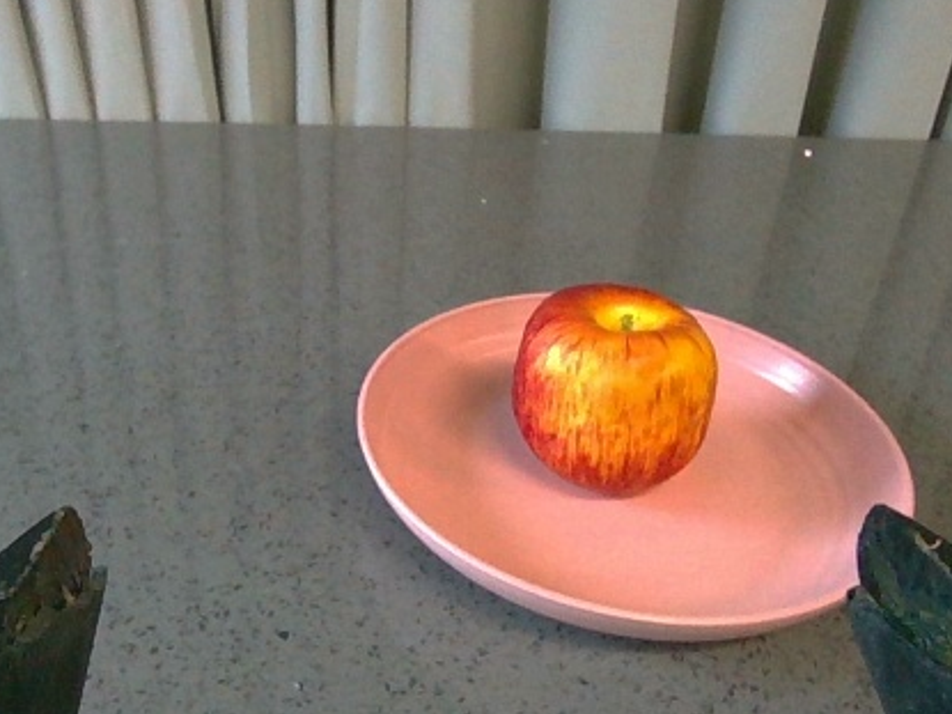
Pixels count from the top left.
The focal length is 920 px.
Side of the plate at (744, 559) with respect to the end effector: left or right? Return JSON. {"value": "right"}
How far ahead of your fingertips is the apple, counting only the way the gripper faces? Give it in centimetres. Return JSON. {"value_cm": 17.3}
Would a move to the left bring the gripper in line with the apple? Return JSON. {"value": false}
